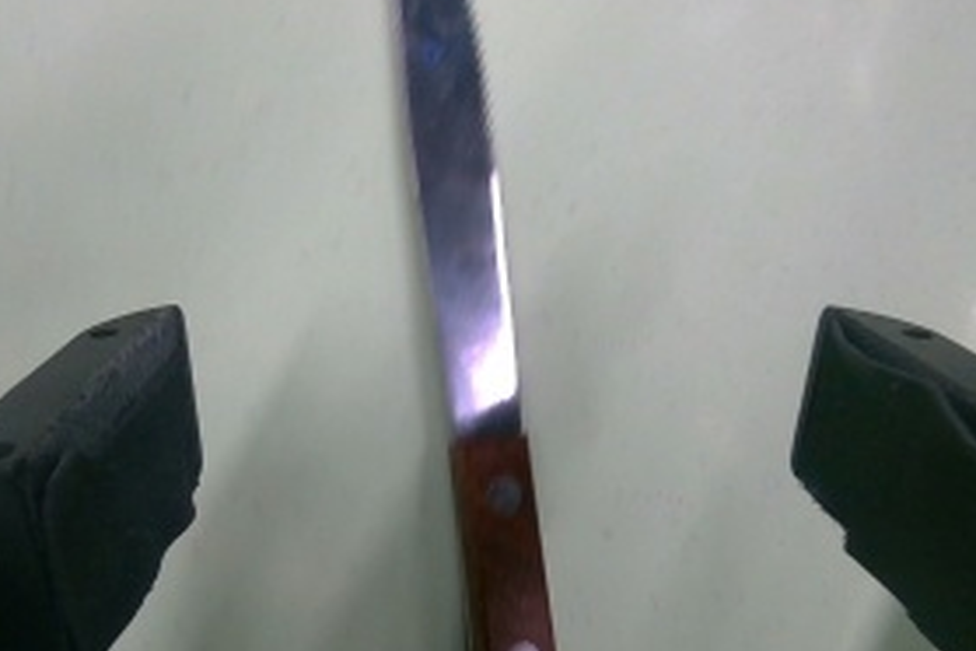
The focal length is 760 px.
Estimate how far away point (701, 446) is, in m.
0.148
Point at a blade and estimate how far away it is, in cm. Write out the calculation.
Pixel: (453, 159)
Edge pixels: (422, 200), (498, 191)
Apparent size = √((498 − 422)² + (200 − 191)²) = 77 px
Real size ≈ 1.5 cm
Distance from the camera = focal length × real size ÷ apparent size = 760 × 1.5 ÷ 77 = 14.8 cm
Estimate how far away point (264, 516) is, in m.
0.127
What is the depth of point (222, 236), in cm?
12.9
